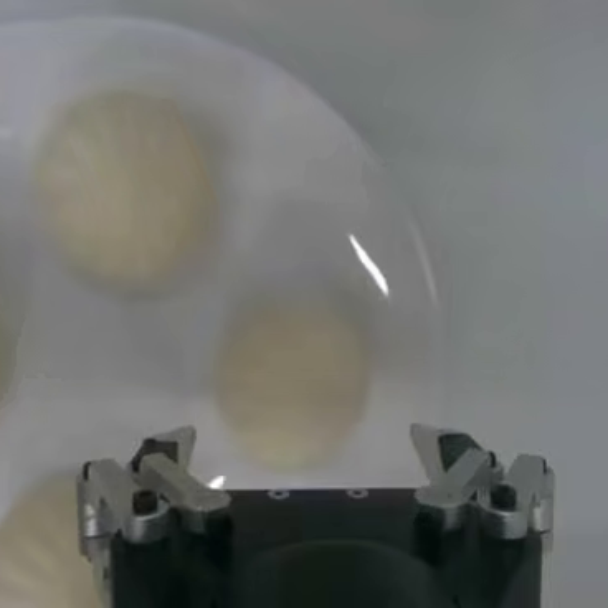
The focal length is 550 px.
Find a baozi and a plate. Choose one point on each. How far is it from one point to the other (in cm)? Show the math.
Baozi: pixel (291, 379), depth ≈ 27.8 cm
Plate: pixel (392, 247), depth ≈ 27.9 cm
Gap across the image ≈ 8.4 cm
Depth gap = 27.9 - 27.8 = 0.1 cm
Distance = sqrt(gap across the image^2 + depth gap^2) = sqrt(8.4^2 + 0.1^2) = 8.4 cm
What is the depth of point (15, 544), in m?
0.243
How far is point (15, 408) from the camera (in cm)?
24.2
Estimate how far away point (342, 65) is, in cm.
28.5
